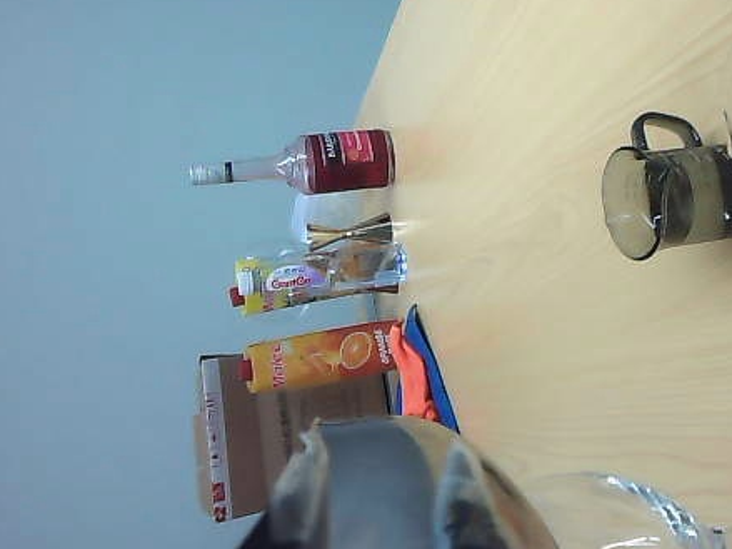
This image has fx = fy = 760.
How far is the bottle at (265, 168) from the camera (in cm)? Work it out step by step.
Actual size: about 29.0 cm
Endpoints: (190, 176), (393, 156)
Size in pixels = sqrt((393 - 190)^2 + (176 - 156)^2) = 204 px
Distance from the camera = focal length * actual size / size in pixels = 760 * 29.0 / 204 = 108.0 cm
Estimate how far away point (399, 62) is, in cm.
104.6
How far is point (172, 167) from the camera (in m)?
2.292
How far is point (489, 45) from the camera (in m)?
0.720
